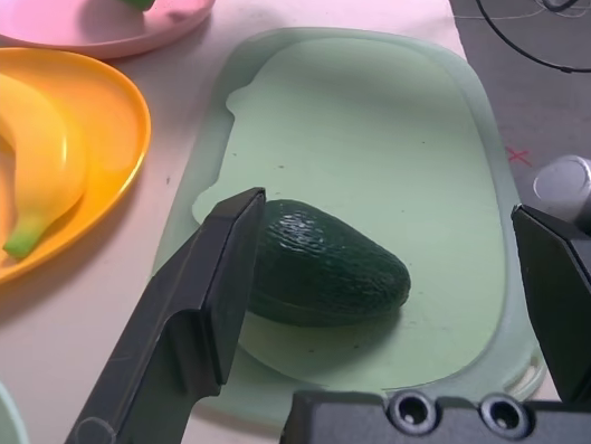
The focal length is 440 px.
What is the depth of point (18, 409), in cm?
18.8
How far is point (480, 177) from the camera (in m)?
0.298
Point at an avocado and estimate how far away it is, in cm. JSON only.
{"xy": [323, 275], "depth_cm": 18.4}
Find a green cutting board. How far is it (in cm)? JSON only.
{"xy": [365, 125], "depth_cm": 32.2}
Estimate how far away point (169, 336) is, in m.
0.076
